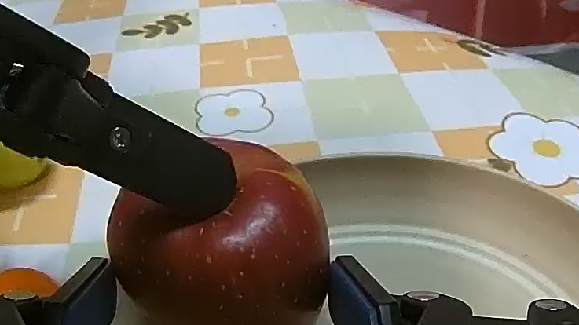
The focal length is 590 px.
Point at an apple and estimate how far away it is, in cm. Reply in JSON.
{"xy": [238, 281], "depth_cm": 12.9}
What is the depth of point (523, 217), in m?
0.18
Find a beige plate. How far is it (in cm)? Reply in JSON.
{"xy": [478, 235], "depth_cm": 19.3}
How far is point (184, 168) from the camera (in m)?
0.13
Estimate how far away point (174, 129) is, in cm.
13.1
